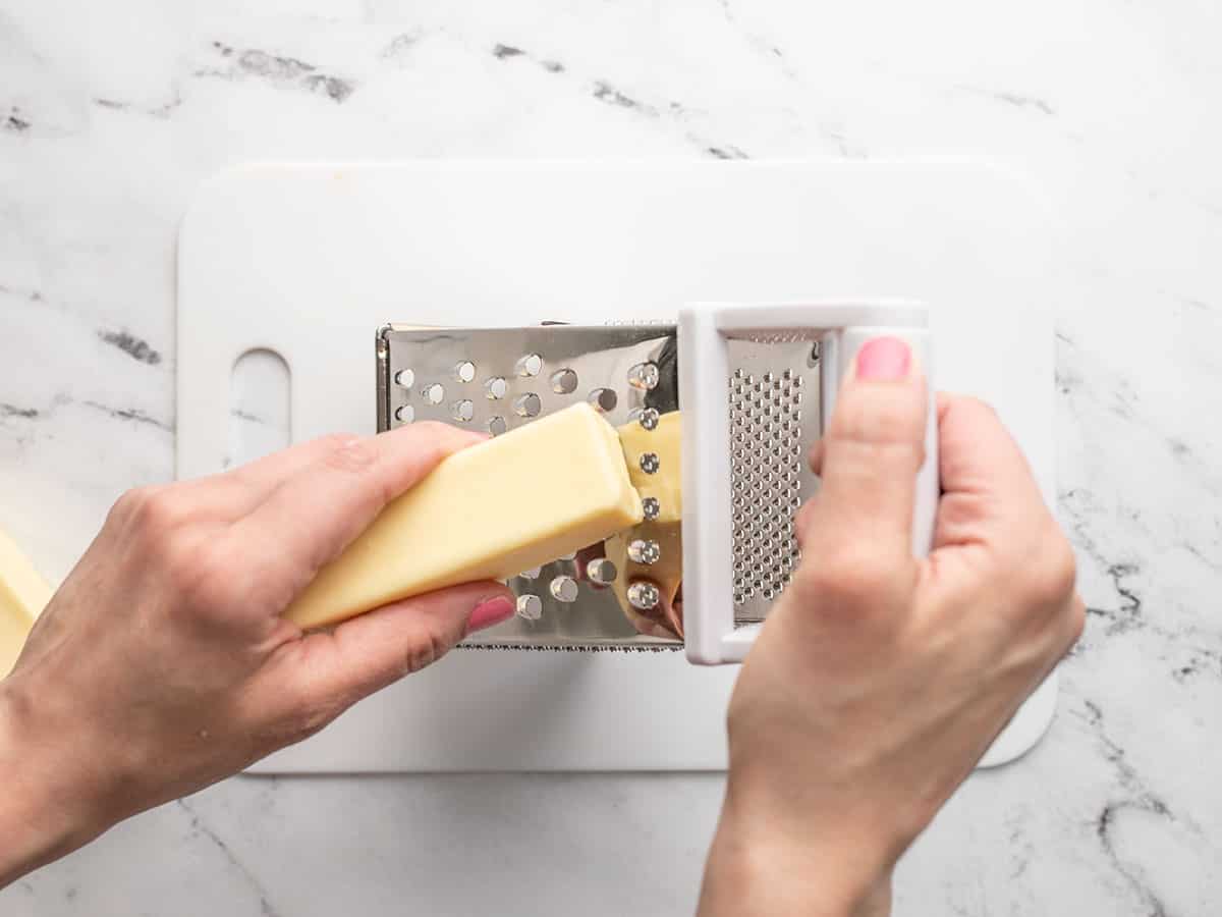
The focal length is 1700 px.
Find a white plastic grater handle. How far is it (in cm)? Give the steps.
Location: (715, 439)
Endpoints: (688, 659), (837, 300)
Apparent size = √((837 - 688)² + (659 - 300)²) = 389 px
Actual size ≈ 11.3 cm
Distance = focal length × actual size / apparent size = 1700 × 11.3 / 389 = 49.4 cm
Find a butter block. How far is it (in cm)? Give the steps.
Location: (483, 516)
Endpoints: (285, 611), (622, 452)
Apparent size = √((622 - 285)² + (611 - 452)²) = 373 px
Actual size ≈ 10.9 cm
Distance = focal length × actual size / apparent size = 1700 × 10.9 / 373 = 49.7 cm
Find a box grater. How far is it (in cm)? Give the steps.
Location: (722, 447)
Endpoints: (380, 428), (933, 457)
Apparent size = √((933 - 380)² + (457 - 428)²) = 554 px
Actual size ≈ 17.5 cm
Distance = focal length × actual size / apparent size = 1700 × 17.5 / 554 = 53.7 cm
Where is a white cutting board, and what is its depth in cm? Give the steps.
Location: (587, 271)
Endpoints: (177, 442), (1051, 289)
Apparent size = √((1051 - 177)² + (442 - 289)²) = 887 px
Actual size ≈ 33.1 cm
Distance = focal length × actual size / apparent size = 1700 × 33.1 / 887 = 63.4 cm
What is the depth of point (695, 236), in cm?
63.1
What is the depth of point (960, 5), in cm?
64.3
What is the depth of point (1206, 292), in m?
0.644
